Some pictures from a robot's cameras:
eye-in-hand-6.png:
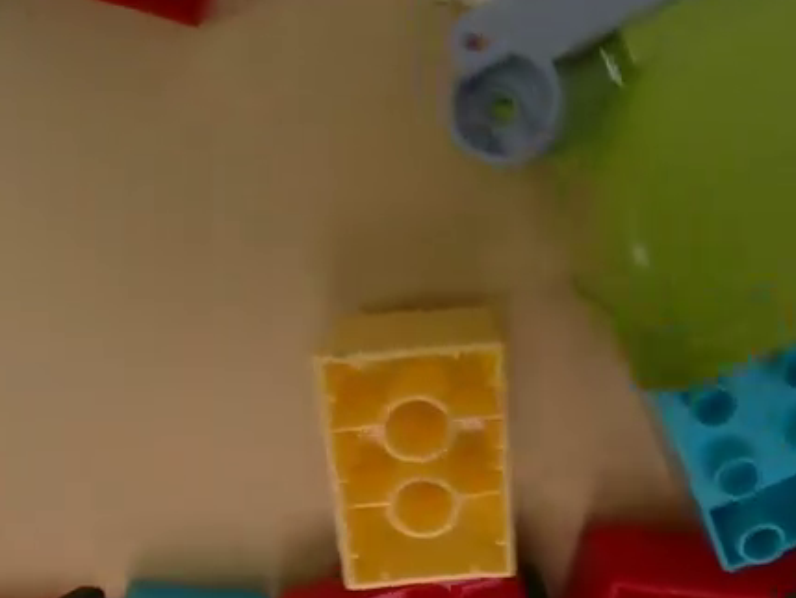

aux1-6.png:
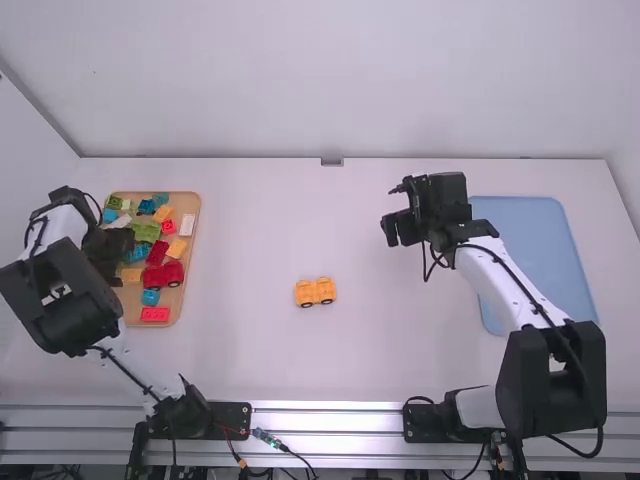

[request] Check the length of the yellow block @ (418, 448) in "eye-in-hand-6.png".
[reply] 51 mm
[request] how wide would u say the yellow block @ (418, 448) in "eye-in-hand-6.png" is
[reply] 32 mm
